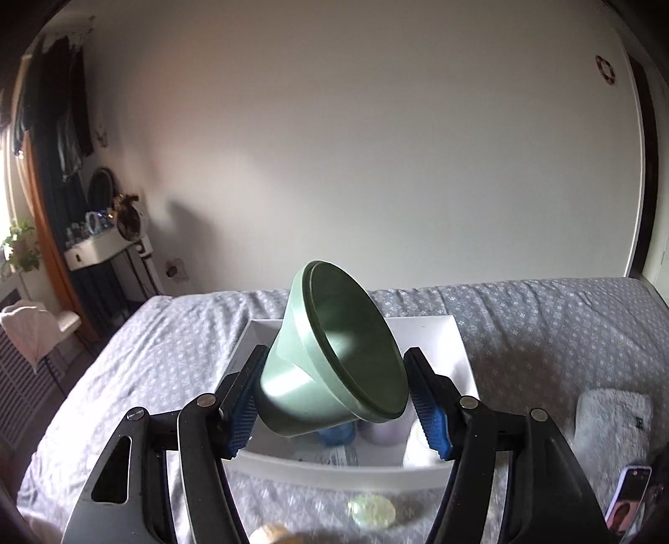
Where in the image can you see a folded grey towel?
[610, 423]

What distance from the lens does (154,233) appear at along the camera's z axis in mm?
1252

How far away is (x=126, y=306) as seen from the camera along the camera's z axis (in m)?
1.472

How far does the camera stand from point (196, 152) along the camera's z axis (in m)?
1.000

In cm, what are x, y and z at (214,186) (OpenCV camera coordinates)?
(-57.6, -45.1, 108.2)

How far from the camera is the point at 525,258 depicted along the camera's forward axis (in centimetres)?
102.2

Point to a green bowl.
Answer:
[334, 368]

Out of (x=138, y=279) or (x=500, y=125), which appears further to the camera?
(x=138, y=279)

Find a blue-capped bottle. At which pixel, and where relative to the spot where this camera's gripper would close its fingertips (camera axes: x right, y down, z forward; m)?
(334, 433), offset (-0.001, 0.160, 0.162)

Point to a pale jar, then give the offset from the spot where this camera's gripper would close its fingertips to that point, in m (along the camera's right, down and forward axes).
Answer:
(383, 431), offset (0.065, 0.170, 0.177)

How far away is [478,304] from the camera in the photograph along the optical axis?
1.666ft

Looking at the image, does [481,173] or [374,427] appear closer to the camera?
[374,427]

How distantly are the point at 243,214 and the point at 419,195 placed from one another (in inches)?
31.21

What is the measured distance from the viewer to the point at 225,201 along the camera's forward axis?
111.1 cm

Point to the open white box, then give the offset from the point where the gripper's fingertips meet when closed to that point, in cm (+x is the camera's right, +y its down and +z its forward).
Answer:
(460, 347), offset (15.6, 4.7, 15.9)

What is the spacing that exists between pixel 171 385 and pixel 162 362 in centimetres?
8.6

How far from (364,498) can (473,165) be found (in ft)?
3.675

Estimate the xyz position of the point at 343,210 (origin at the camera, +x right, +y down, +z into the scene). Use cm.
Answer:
(3.9, -29.6, 106.7)

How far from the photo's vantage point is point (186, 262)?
4.328ft

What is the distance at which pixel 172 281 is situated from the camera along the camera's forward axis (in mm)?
1406

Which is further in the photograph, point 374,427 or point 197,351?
point 197,351

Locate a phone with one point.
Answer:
(627, 498)

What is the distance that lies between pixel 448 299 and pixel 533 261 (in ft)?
2.979
